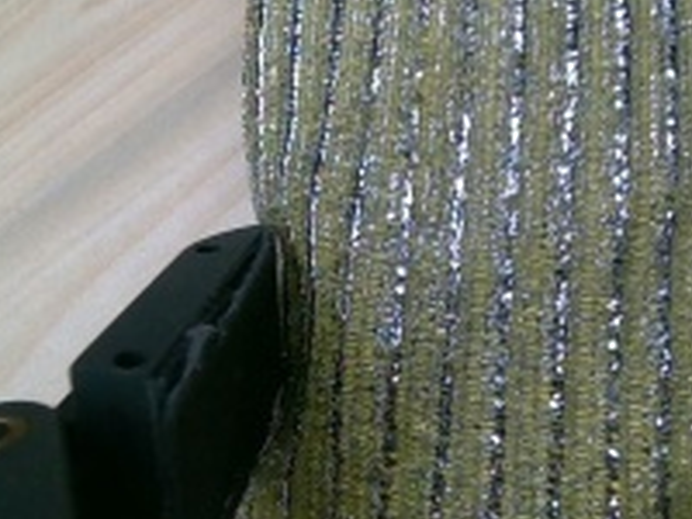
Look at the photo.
Q1. Based on this photo, what's the distance between the surface at [683, 5] and the surface at [434, 416], in cm? Return JSON.
A1. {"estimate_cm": 6}

Q2. Of the two, the surface at [589, 140] and the surface at [36, 285], which one is farther back? Return JSON.
A2. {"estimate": "surface at [36, 285]"}

Q3. 10 centimeters: is the surface at [140, 188] farther than that from the camera? Return JSON.
A3. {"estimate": true}

Q4. So how far away from us is the surface at [558, 461] in this picture, in cm? Return JSON.
A4. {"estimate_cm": 8}

